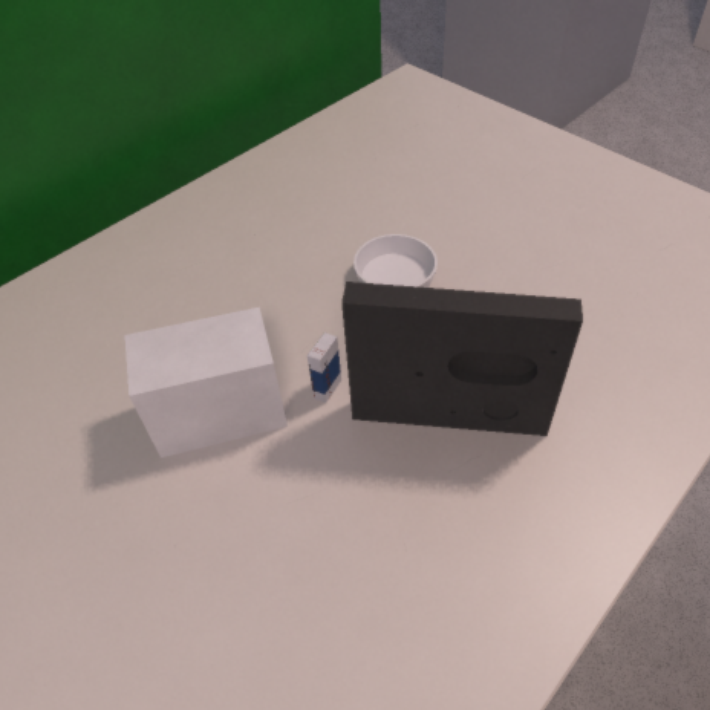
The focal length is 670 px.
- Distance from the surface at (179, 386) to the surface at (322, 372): 116 mm
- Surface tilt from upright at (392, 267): 90 deg
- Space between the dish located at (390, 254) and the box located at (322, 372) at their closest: 102 mm
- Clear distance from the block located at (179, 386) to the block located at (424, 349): 56 mm
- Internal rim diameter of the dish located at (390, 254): 80 mm
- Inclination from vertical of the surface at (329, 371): 0 deg
